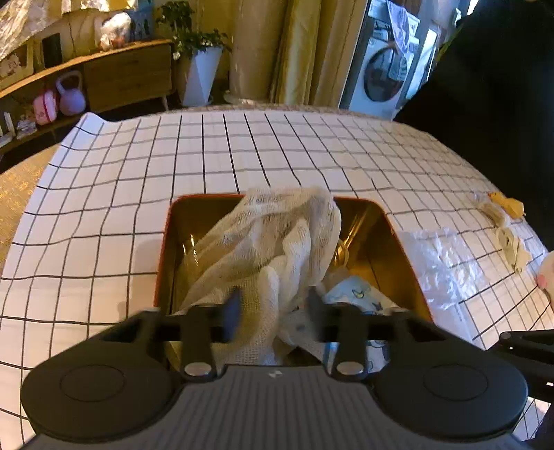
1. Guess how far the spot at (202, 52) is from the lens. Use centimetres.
114.0 centimeters.
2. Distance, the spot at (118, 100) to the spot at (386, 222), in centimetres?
145.7 centimeters.
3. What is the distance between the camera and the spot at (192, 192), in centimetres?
28.2 centimeters.
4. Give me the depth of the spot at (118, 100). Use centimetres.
108.3 centimeters.
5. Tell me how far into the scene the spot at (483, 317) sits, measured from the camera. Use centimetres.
21.8 centimeters.
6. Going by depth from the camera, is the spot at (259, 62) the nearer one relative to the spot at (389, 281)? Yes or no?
No.
